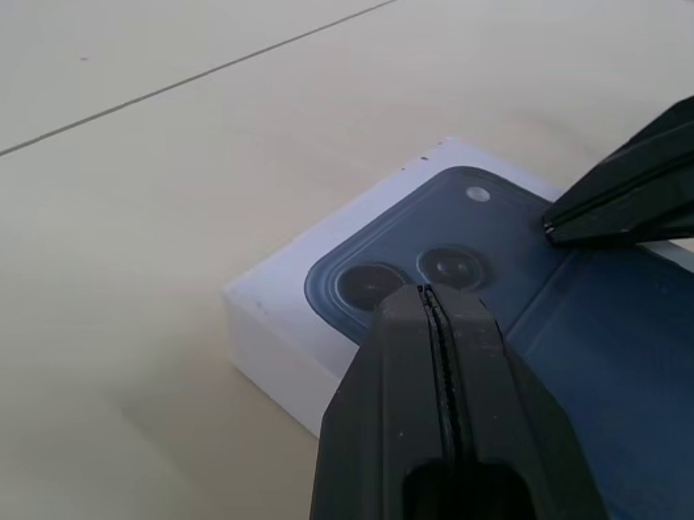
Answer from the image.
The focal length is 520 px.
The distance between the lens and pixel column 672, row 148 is 11.8 cm.
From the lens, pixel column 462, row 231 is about 13.5 cm away.
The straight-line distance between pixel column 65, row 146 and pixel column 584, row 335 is 18.5 cm.
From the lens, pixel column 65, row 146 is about 19.3 cm away.
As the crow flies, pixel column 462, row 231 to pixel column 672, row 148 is 5.4 cm.
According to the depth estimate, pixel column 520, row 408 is 6.3 cm from the camera.
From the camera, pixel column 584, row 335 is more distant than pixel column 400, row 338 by 3.9 cm.
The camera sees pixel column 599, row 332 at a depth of 11.4 cm.
